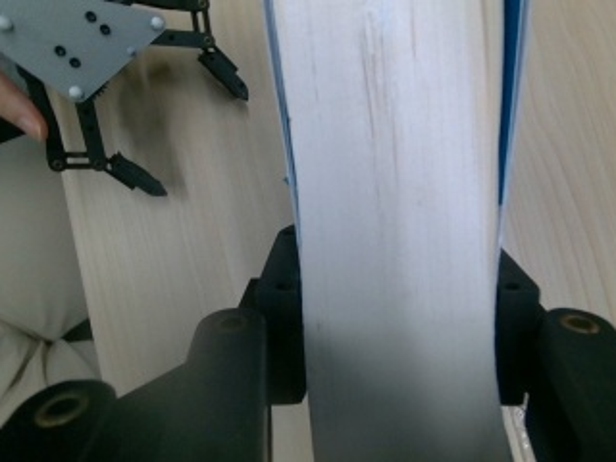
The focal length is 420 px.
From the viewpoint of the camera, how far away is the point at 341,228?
73 mm

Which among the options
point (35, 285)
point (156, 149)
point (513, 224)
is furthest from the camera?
point (35, 285)

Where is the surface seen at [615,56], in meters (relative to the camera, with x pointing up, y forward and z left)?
(0.132, 0.297, -0.233)

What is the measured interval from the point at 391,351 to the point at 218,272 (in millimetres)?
255

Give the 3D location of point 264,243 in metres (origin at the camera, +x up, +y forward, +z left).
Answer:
(-0.009, 0.314, 0.031)

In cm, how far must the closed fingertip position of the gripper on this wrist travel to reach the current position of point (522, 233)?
23.0

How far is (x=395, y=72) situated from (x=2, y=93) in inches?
10.23

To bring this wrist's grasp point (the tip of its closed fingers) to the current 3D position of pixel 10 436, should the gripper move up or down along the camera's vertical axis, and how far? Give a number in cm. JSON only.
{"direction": "down", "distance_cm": 1.7}

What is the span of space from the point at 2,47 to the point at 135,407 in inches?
8.42

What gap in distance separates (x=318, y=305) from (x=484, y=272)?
3.0 centimetres

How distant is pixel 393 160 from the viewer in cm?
6.9

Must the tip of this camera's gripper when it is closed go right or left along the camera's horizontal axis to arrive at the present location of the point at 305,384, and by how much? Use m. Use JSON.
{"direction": "left", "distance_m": 0.018}

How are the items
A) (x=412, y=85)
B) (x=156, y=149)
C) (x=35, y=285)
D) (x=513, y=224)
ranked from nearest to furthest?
(x=412, y=85), (x=513, y=224), (x=156, y=149), (x=35, y=285)

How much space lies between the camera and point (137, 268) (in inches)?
12.65

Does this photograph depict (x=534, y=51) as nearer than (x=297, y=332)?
No

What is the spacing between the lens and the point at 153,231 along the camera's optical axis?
1.058 ft

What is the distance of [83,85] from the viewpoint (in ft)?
0.729

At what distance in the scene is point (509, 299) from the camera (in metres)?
0.075

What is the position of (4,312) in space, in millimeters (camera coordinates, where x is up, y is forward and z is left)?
(-77, 414, 284)

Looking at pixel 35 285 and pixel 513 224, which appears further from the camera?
pixel 35 285

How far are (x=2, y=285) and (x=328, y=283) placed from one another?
1.452 ft

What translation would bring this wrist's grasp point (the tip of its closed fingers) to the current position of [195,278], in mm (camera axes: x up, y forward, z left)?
(-27, 205, 101)

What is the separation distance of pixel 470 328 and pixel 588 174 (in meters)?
0.289

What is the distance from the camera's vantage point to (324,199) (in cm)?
7.2

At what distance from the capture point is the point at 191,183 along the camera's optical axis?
0.323 m

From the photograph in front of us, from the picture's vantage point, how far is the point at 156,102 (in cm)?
33.1

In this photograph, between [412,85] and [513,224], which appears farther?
[513,224]
